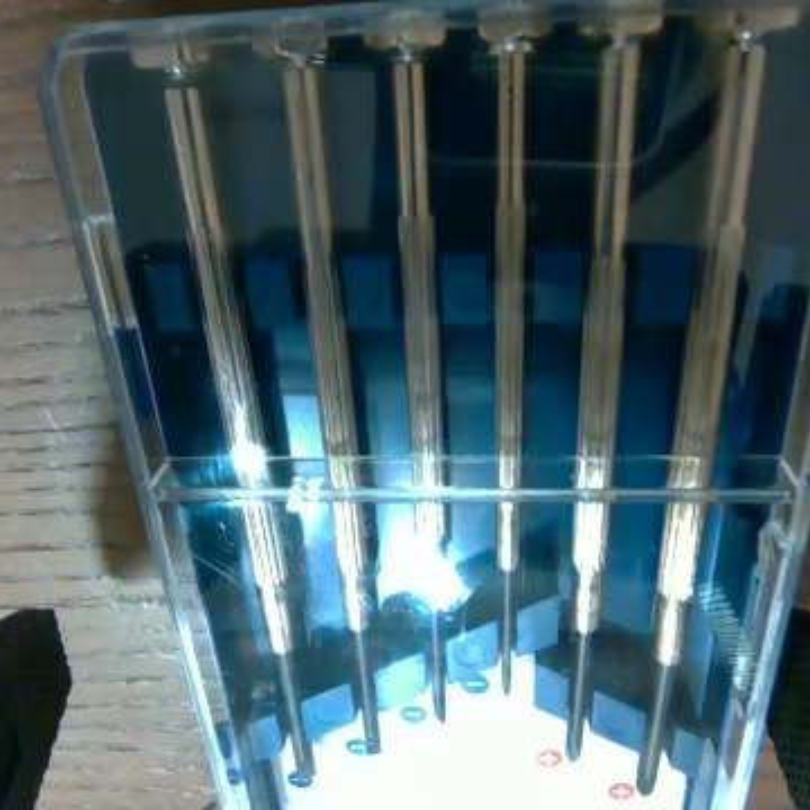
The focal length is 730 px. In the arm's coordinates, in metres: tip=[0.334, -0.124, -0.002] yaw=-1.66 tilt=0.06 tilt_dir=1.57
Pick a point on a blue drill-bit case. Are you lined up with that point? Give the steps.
Blue drill-bit case: pixel (475, 757)
Where the gripper would land: (407, 653)
Offset right in the picture ≈ 0.010 m
Offset up in the picture ≈ -0.020 m
Picture right, in the arm's axes = (cos(yaw), sin(yaw)) = (cos(-1.66), sin(-1.66)) = (-0.089, -0.996)
Picture up, in the arm's axes = (-sin(yaw), cos(yaw)) = (0.996, -0.089)
Move = offset right × picture right + offset up × picture up = 0.010 × (-0.089, -0.996) + (-0.020) × (0.996, -0.089) = (-0.021, -0.008) m
Goal = tip + move = (0.334, -0.124) + (-0.021, -0.008) = (0.313, -0.132) m
Length of the move = √((-0.021)² + (-0.008)²) = 0.022 m
Lined up (within 0.02 m)? 0.022 ≥ 0.02, so no
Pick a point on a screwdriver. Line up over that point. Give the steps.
Screwdriver: pixel (230, 361)
Where the gripper would land: (407, 653)
Offset right in the picture ≈ -0.020 m
Offset up in the picture ≈ 0.041 m
Picture right, in the arm's axes = (cos(yaw), sin(yaw)) = (cos(-1.66), sin(-1.66)) = (-0.089, -0.996)
Picture up, in the arm's axes = (-sin(yaw), cos(yaw)) = (0.996, -0.089)
Move = offset right × picture right + offset up × picture up = -0.020 × (-0.089, -0.996) + 0.041 × (0.996, -0.089) = (0.043, 0.016) m
Goal = tip + move = (0.334, -0.124) + (0.043, 0.016) = (0.377, -0.108) m
Length of the move = √(0.043² + 0.016²) = 0.046 m
Lined up before the move (within 0.02 m)? 0.046 ≥ 0.02, so no
